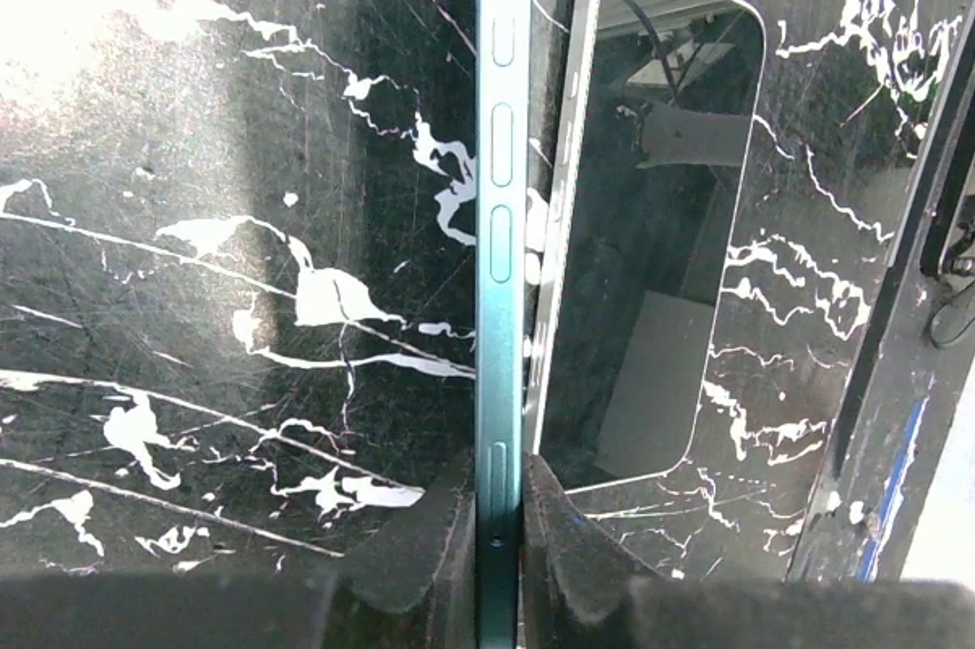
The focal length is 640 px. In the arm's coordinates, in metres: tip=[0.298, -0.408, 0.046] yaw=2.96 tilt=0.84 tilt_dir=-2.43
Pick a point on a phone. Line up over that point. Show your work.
Phone: at (492, 249)
Going straight down, the gripper lands at: (443, 435)
Offset right in the image ~ -0.025 m (measured parallel to the ground, though from here the point appears right of the landing spot)
Offset up in the image ~ 0.051 m
Image right, in the arm's axes = (cos(yaw), sin(yaw)) = (cos(2.96), sin(2.96)) = (-0.984, 0.181)
Image up, in the arm's axes = (-sin(yaw), cos(yaw)) = (-0.181, -0.984)
Move = offset right * image right + offset up * image up = -0.025 * (-0.984, 0.181) + 0.051 * (-0.181, -0.984) = (0.015, -0.055) m
Goal = tip + move = (0.298, -0.408) + (0.015, -0.055) = (0.313, -0.463) m
Length of the move = sqrt(0.015**2 + (-0.055)**2) = 0.057 m
Lined up before the move (within 0.02 m)? 0.057 >= 0.02, so no
